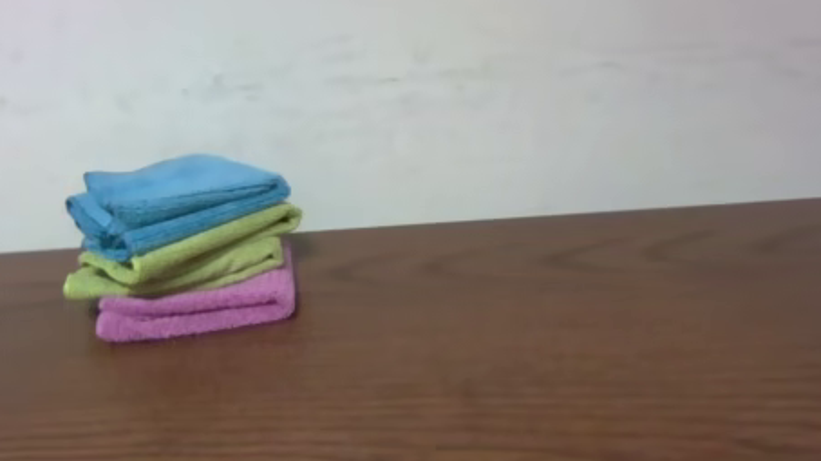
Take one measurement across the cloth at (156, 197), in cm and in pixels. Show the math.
Physical size ≈ 14.6 cm
Endpoints: (78, 227), (246, 164)
Size in pixels = sqrt((246 - 78)^2 + (227 - 164)^2) = 179 px
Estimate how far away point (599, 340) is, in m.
0.426
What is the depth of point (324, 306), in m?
0.494
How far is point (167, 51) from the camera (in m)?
0.590
